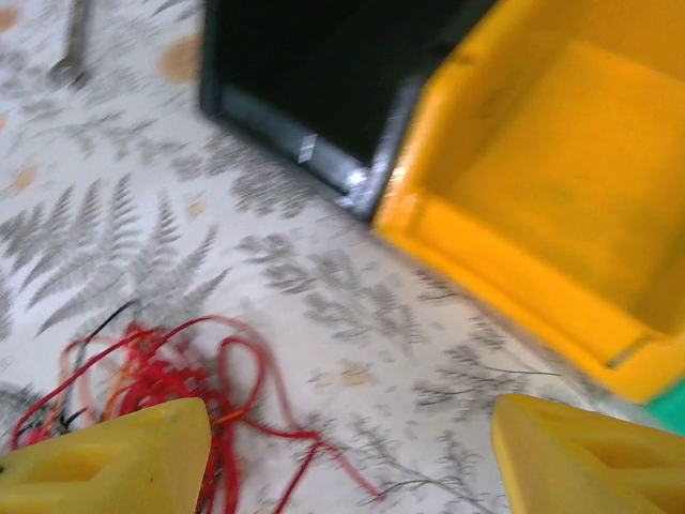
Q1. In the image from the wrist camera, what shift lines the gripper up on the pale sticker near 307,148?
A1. left by 1.8 cm, up by 3.5 cm

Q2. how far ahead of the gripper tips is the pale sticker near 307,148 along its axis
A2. roughly 12.8 cm

